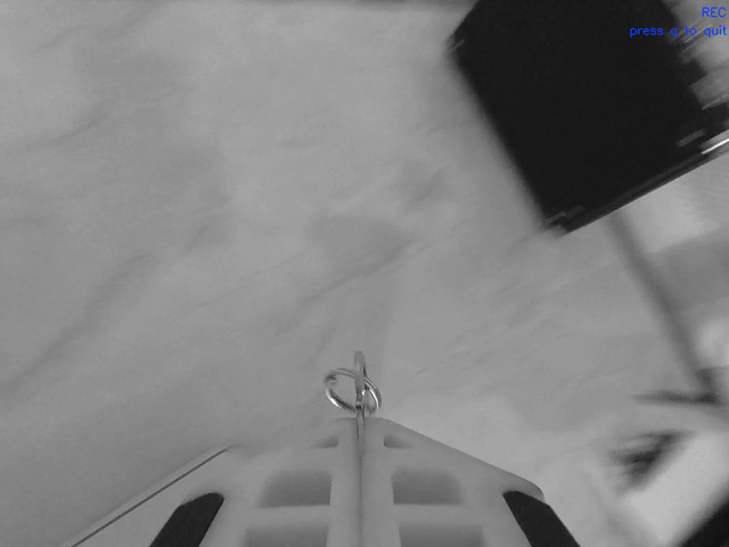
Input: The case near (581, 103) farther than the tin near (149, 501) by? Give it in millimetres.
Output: 231 mm
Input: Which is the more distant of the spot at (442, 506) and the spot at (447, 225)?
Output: the spot at (447, 225)
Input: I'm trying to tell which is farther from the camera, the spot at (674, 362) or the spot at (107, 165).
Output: the spot at (674, 362)
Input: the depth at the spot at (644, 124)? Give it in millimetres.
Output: 422 mm
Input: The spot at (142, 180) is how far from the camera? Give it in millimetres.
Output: 380 mm
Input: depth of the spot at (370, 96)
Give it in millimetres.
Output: 521 mm
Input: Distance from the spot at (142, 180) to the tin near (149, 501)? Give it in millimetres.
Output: 259 mm
